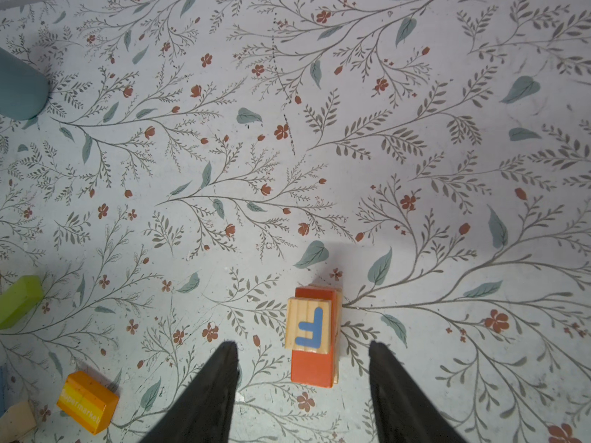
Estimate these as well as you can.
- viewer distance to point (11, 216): 14 inches.
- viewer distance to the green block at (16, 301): 12 inches.
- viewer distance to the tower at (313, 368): 7 inches.
